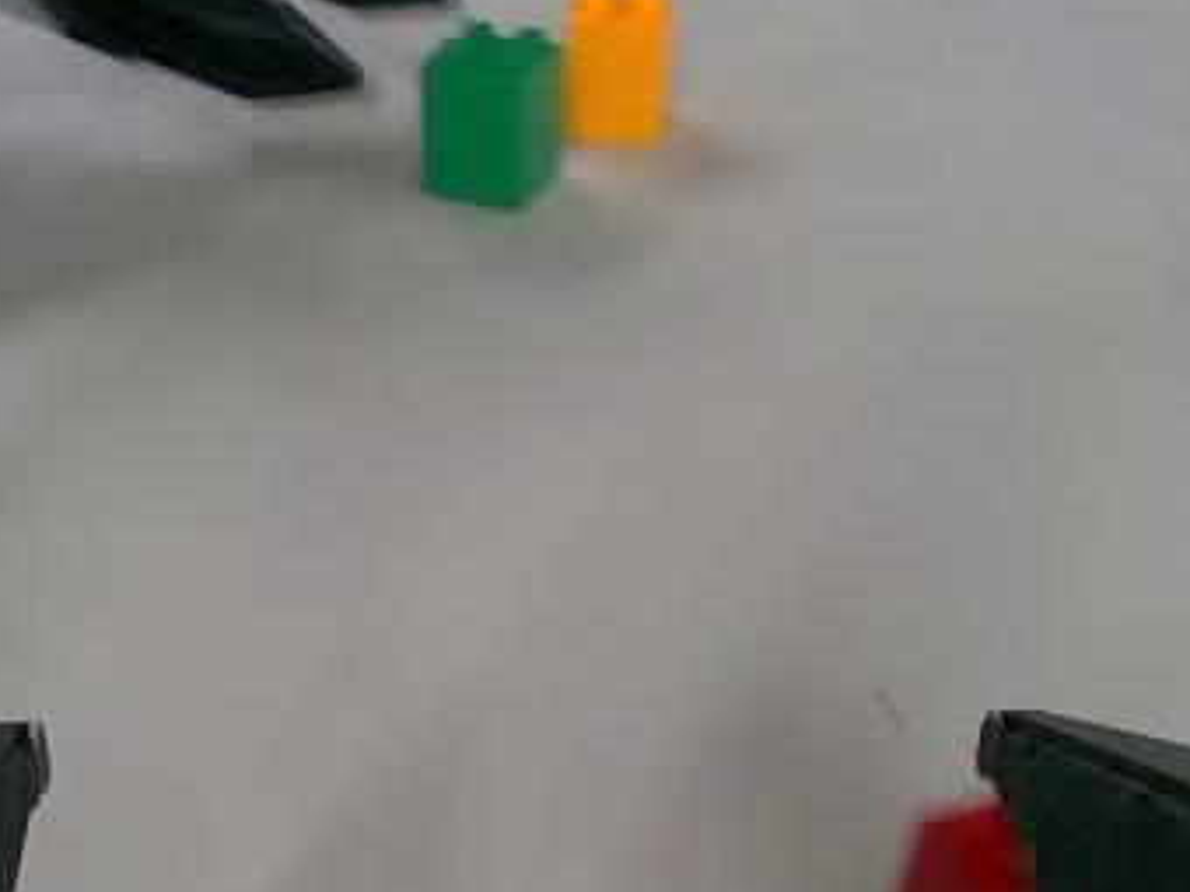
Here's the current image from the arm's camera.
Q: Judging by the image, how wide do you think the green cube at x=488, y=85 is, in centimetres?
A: Something like 3.8 cm.
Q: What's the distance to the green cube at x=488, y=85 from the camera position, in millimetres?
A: Looks like 360 mm.
